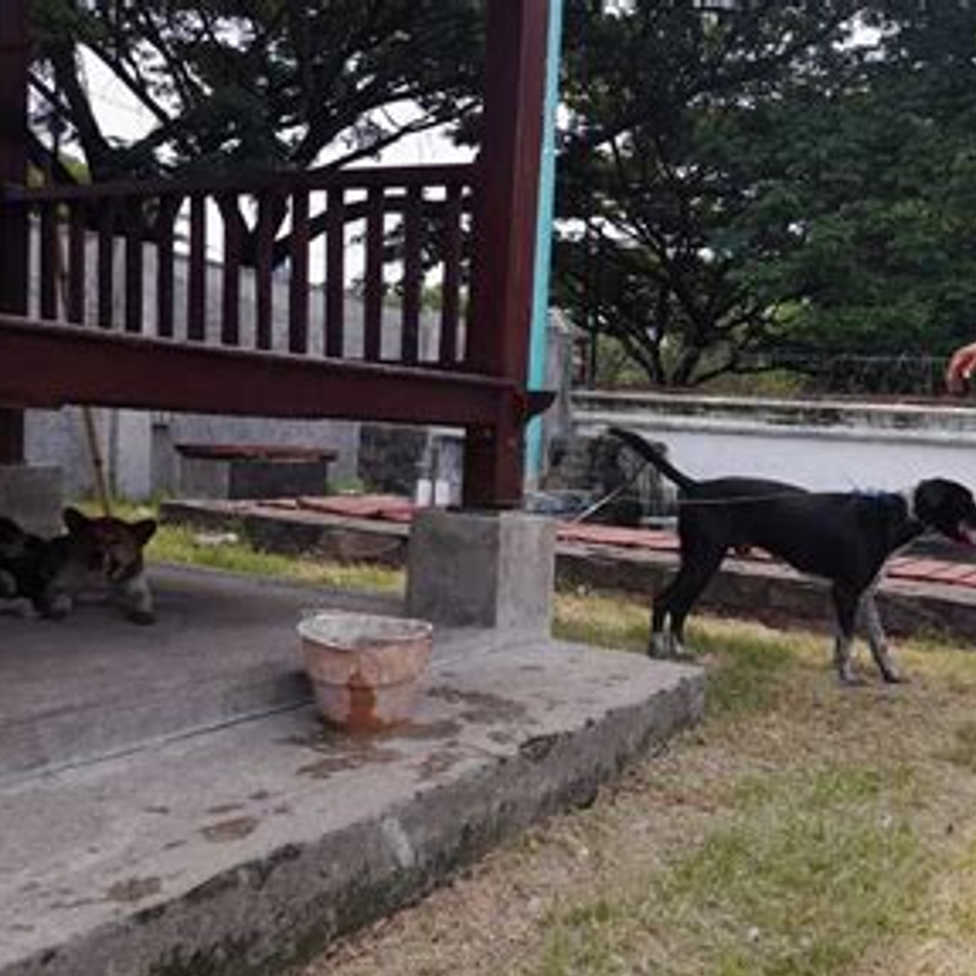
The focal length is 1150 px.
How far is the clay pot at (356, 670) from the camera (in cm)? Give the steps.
Endpoints: (299, 641), (433, 641)
True span ≈ 28.1 cm
Apparent span = 433 - 299 = 134 px
Distance from the camera = focal length * true span / apparent span = 1150 * 28.1 / 134 = 241.2 cm
